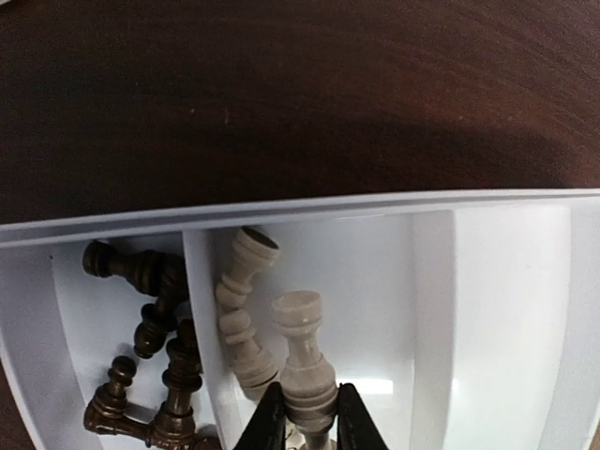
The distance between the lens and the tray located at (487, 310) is 12.5 cm.
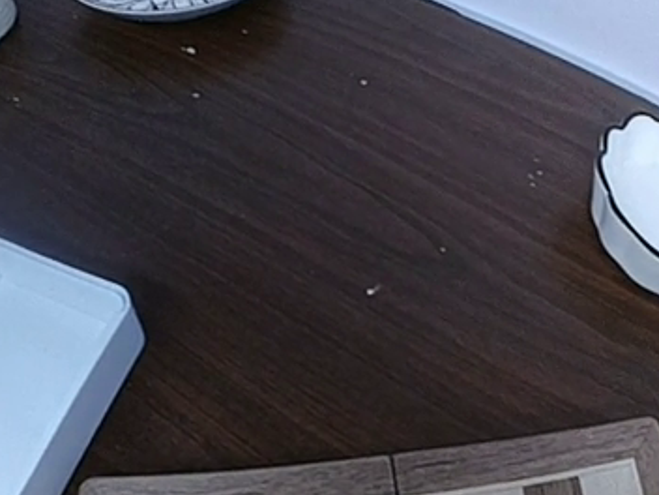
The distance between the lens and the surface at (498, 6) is 52.7 cm.
